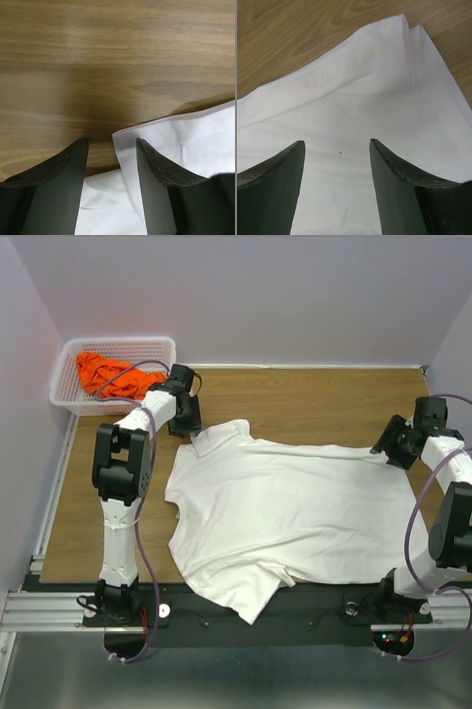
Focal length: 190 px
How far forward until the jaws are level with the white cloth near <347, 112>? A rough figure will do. About 64 mm.
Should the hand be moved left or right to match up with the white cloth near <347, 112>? Right.
